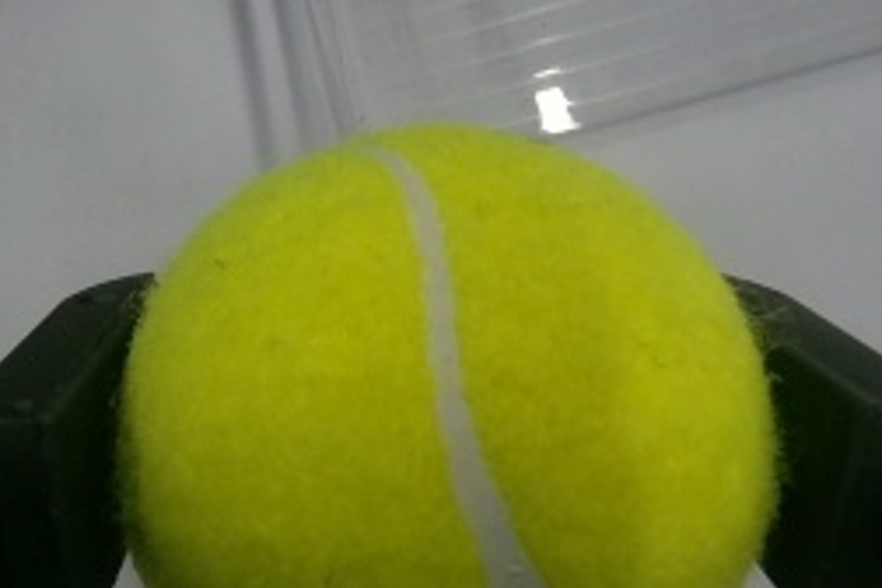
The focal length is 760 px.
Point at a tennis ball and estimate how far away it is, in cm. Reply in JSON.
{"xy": [449, 439], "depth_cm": 6.4}
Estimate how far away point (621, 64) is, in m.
0.198
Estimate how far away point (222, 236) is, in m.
0.078
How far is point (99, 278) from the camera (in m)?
0.199
